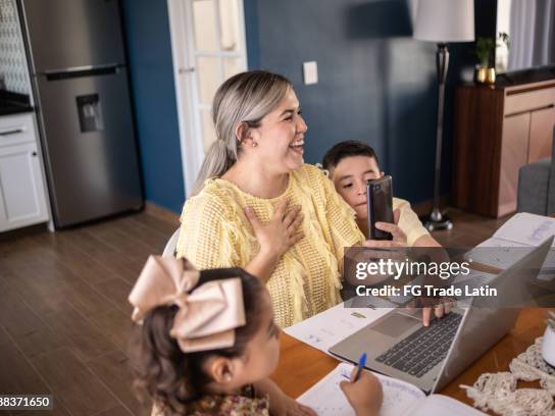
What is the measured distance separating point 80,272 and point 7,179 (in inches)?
37.7

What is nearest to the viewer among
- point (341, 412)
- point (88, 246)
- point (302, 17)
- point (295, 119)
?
point (341, 412)

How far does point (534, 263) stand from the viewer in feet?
3.64

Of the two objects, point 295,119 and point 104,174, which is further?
point 104,174

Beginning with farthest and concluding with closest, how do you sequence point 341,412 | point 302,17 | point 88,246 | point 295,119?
1. point 88,246
2. point 302,17
3. point 295,119
4. point 341,412

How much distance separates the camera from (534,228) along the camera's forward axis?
177 centimetres

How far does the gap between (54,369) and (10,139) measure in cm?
196

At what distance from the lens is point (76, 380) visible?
2.42m

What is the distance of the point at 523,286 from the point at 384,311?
1.04ft

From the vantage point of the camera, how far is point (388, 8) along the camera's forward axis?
360cm

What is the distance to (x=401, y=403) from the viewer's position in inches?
41.0

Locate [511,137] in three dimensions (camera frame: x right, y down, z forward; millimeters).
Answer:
(1549, -469, 3880)

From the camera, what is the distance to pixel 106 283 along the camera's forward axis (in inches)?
131

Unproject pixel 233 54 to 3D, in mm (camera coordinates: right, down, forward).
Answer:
(-261, -902, 3476)

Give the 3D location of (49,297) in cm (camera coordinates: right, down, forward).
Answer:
(-123, 48, 321)

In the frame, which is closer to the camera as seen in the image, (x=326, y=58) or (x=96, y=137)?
(x=326, y=58)

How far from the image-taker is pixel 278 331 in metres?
1.01

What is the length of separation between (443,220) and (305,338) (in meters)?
2.86

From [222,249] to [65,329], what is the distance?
1741 millimetres

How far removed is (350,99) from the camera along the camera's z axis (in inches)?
141

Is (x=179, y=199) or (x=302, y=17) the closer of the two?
(x=302, y=17)

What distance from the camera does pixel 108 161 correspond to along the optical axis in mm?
4287

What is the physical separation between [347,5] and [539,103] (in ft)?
5.12
